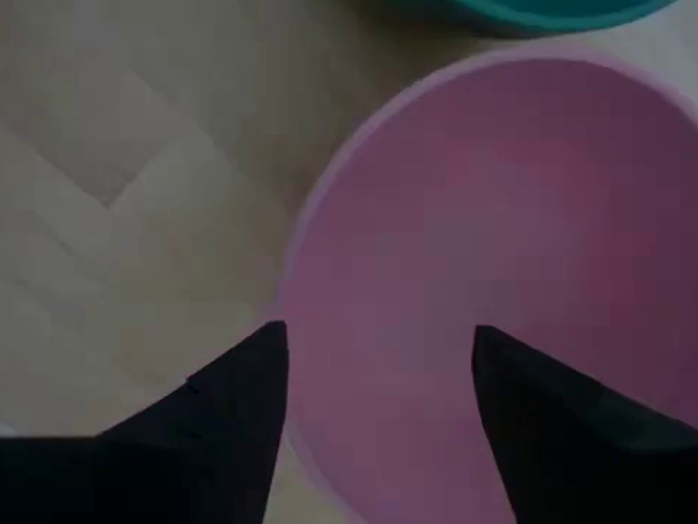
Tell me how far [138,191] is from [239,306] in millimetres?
56

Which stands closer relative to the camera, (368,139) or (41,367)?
(368,139)

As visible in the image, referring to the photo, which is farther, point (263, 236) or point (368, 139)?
point (263, 236)

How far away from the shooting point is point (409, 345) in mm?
187

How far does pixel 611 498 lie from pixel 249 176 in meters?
0.150

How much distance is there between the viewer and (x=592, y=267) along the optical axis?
0.177m

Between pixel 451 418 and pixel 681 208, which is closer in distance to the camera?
pixel 681 208

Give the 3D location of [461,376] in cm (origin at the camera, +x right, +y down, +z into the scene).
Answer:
(4.5, 4.6, 19.3)

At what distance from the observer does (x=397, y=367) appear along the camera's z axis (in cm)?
18.3

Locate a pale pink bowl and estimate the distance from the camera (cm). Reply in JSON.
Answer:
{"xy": [548, 262], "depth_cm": 18.5}

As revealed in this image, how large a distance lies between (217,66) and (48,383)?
0.435 ft

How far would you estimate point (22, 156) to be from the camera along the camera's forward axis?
159 millimetres

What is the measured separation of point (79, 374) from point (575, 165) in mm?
195

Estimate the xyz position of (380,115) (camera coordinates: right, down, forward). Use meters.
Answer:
(0.007, -0.034, 0.111)

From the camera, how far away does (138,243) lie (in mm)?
172

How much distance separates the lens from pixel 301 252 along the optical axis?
0.122 metres

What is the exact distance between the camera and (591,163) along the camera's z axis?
161mm

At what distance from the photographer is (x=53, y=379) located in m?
0.172
